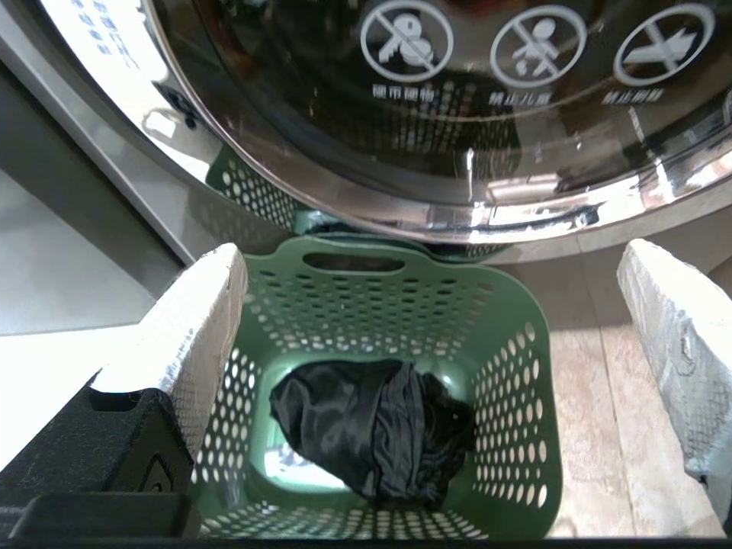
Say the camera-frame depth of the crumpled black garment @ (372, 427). 24.5 in
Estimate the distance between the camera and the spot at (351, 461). 25.0 in
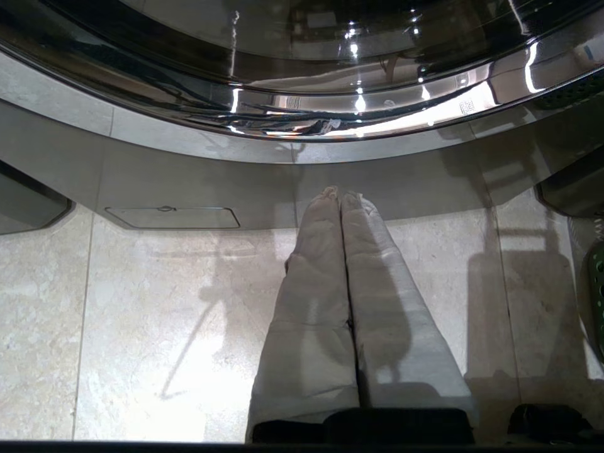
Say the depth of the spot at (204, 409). 24.0 in
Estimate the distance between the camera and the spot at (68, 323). 25.1 in
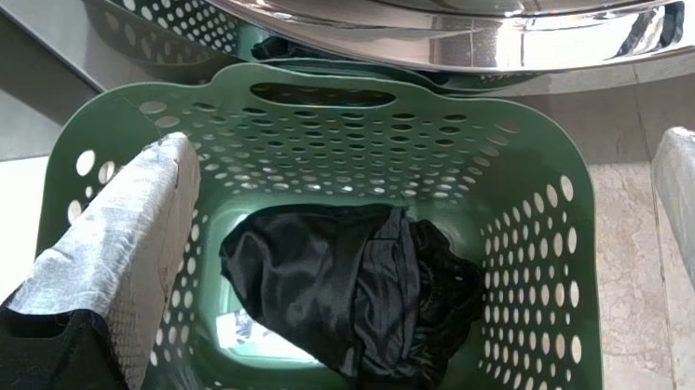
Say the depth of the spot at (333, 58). 14.7 in
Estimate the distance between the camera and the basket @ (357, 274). 23.5 in
